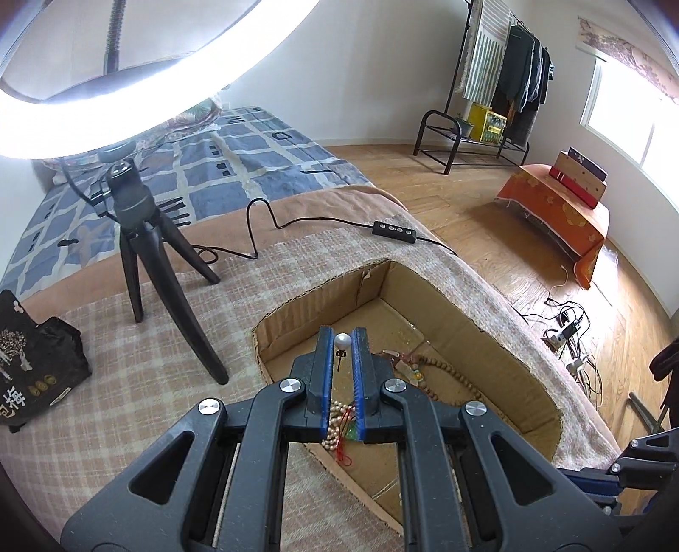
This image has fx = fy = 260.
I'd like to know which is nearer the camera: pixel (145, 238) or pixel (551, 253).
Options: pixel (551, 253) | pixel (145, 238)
pixel (145, 238)
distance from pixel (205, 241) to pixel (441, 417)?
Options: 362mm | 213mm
362mm
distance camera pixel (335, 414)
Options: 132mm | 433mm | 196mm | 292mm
196mm
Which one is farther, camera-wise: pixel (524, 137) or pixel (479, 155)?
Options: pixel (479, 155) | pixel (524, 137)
pixel (479, 155)
